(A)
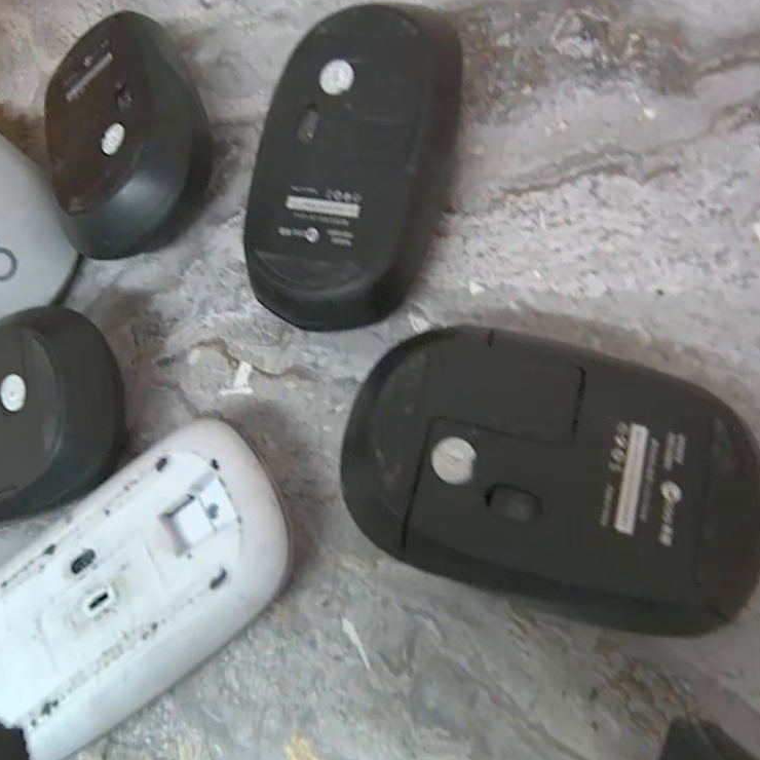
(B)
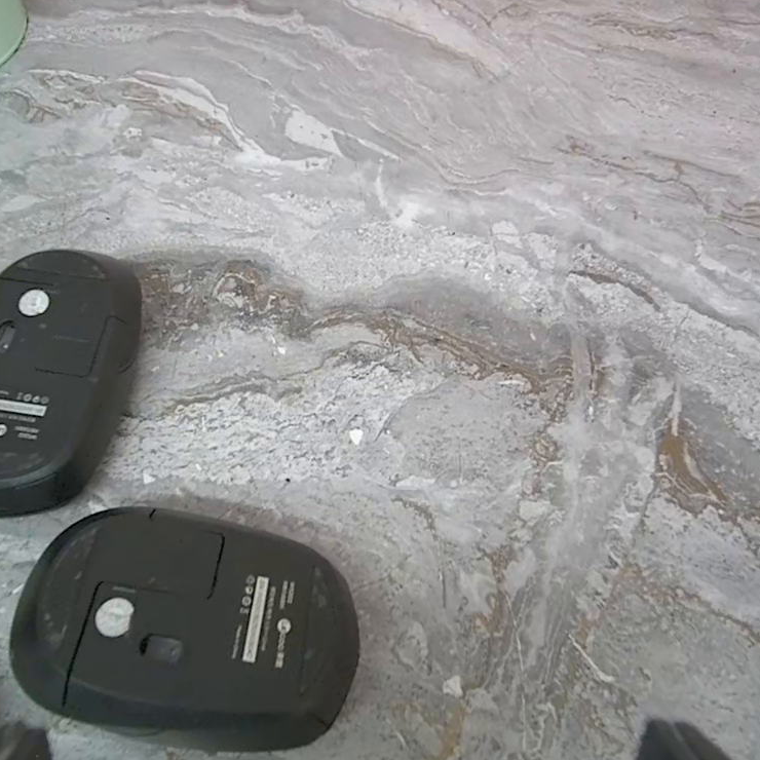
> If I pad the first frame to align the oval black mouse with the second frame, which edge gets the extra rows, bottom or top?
Top
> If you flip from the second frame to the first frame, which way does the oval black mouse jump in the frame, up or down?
Up
